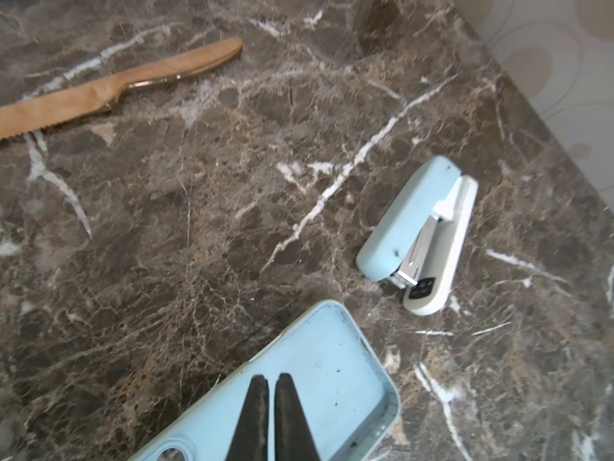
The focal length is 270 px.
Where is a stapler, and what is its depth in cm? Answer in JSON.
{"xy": [413, 246], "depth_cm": 17.0}
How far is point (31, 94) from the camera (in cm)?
16.0
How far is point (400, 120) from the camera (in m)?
0.232
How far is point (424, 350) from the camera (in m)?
0.177
